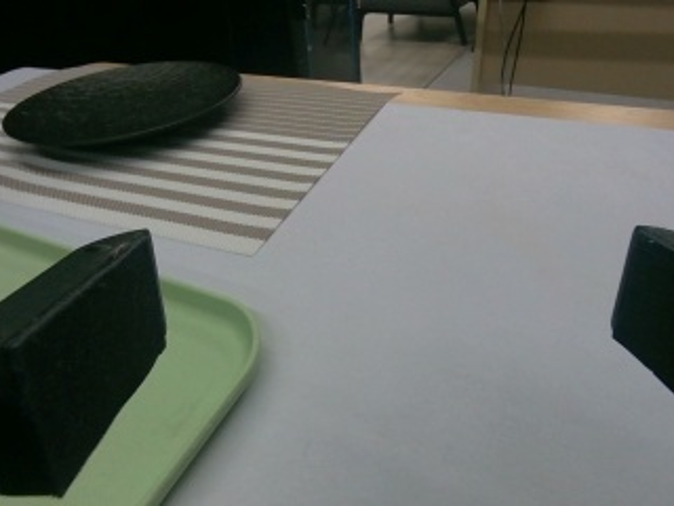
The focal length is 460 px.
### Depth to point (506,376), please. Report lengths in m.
0.185 m

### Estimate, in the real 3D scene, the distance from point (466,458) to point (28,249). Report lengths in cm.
26.5 cm

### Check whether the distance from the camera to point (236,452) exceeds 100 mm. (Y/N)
Y

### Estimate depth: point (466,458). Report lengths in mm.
160 mm

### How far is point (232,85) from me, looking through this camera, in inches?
17.2 in

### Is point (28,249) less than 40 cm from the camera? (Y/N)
Y

